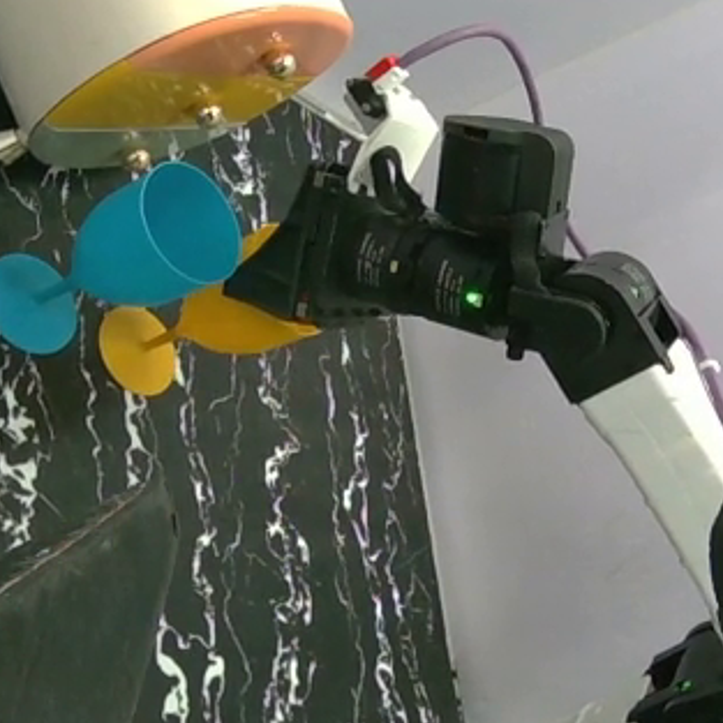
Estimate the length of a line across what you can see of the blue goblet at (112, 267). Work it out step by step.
True size ≈ 18.5 cm
Edge pixels: (0, 334), (227, 200)
Size in pixels = √((227 - 0)² + (334 - 200)²) = 264 px
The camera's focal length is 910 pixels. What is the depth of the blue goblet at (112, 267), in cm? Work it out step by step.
Distance = focal length · true size / size in pixels = 910 · 18.5 / 264 = 63.8 cm
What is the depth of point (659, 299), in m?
0.494
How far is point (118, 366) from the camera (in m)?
0.692
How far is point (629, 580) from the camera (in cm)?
91.8
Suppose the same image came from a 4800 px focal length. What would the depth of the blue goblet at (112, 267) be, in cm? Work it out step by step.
Distance = focal length · true size / size in pixels = 4800 · 18.5 / 264 = 336.4 cm
